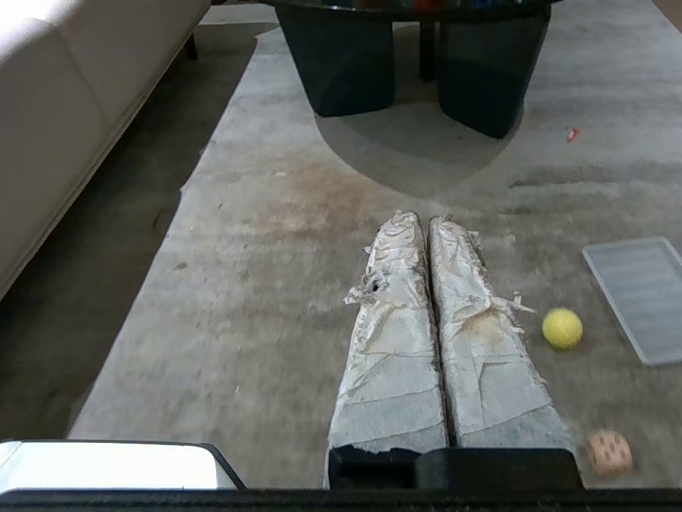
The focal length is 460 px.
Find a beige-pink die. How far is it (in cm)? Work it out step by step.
Position in the image: (609, 453)
Opposite edges: (589, 459), (628, 446)
Span in pixels = sqrt((628 - 589)^2 + (459 - 446)^2) = 41 px
Actual span ≈ 5.7 cm
Distance from the camera = focal length * actual span / span in pixels = 460 * 5.7 / 41 = 64.0 cm
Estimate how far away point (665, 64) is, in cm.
145.5
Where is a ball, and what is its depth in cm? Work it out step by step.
Position in the image: (562, 328)
Opposite edges: (562, 306), (562, 350)
Span in pixels = 350 - 306 = 44 px
Actual span ≈ 7.4 cm
Distance from the camera = focal length * actual span / span in pixels = 460 * 7.4 / 44 = 77.4 cm
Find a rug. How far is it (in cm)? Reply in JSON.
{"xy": [288, 323], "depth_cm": 87.6}
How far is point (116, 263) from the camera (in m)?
1.003
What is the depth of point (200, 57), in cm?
164.8
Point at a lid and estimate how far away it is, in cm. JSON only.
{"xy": [660, 299], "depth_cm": 86.2}
